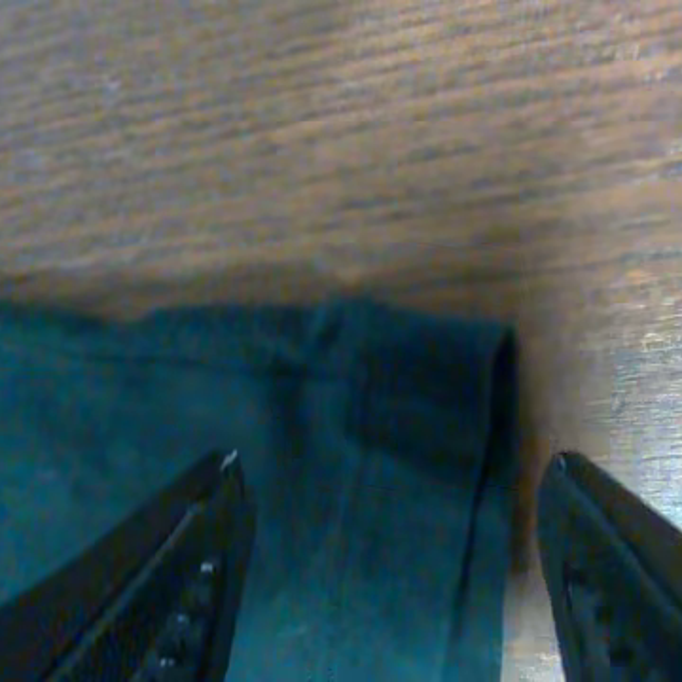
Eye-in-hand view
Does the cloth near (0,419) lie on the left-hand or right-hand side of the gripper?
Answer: Left.
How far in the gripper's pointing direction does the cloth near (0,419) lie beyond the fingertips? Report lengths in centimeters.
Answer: 3.2 cm.
